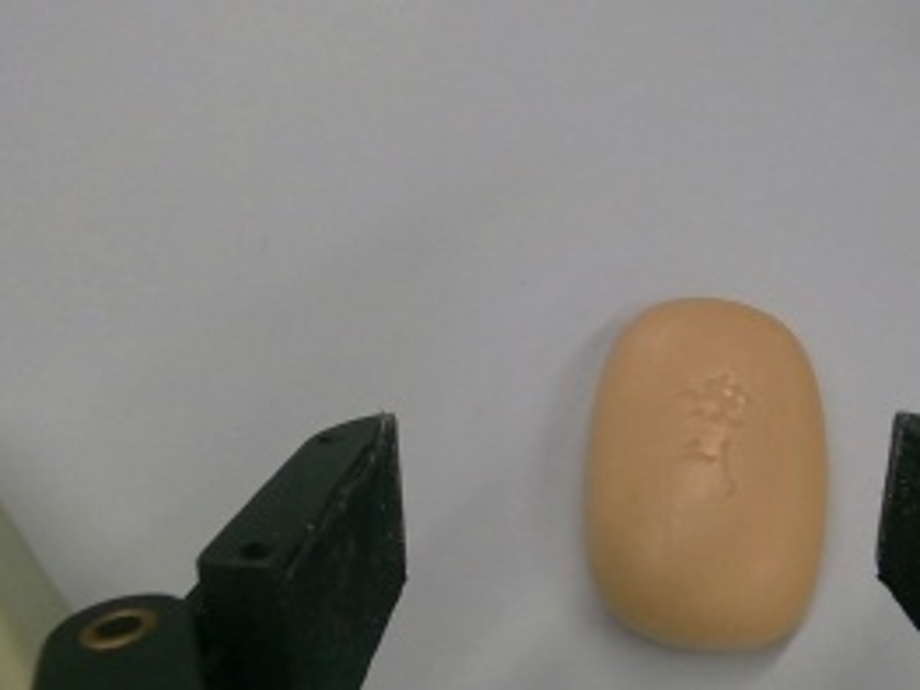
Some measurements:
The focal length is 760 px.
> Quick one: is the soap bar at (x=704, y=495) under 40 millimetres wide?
No
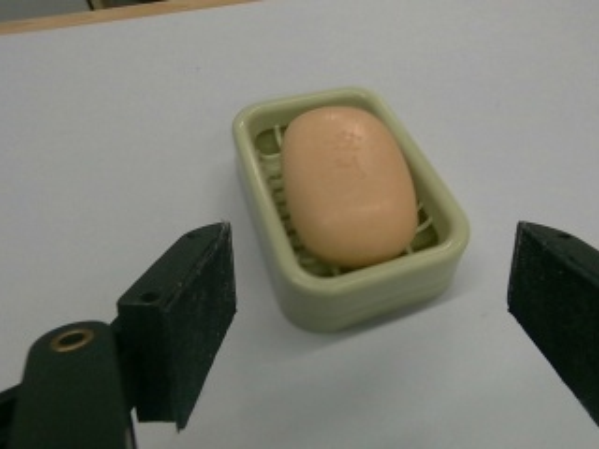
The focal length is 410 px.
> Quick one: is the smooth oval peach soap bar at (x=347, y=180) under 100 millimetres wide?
Yes
